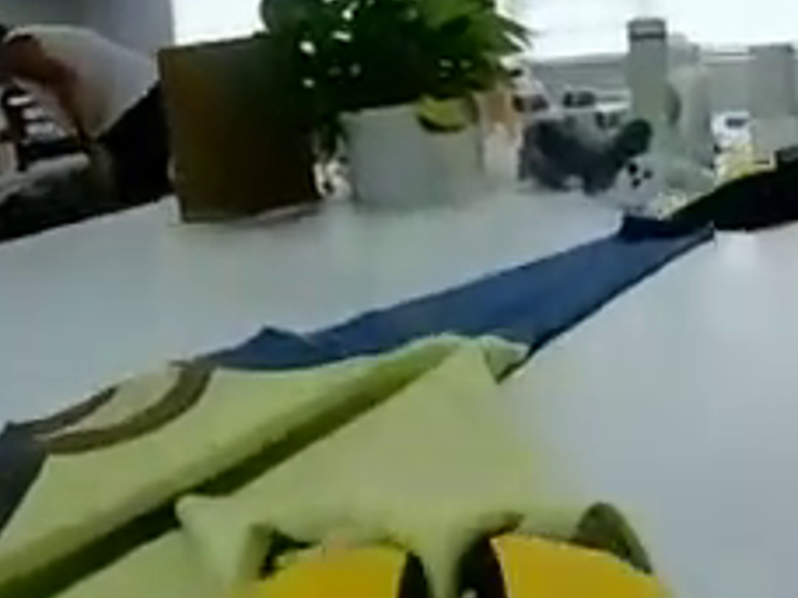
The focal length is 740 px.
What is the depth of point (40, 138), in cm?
297.3
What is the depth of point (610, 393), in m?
0.358
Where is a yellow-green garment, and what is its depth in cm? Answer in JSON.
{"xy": [400, 445], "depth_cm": 29.4}
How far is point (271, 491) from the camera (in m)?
0.281
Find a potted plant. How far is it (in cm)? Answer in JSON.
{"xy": [390, 54], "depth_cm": 94.2}
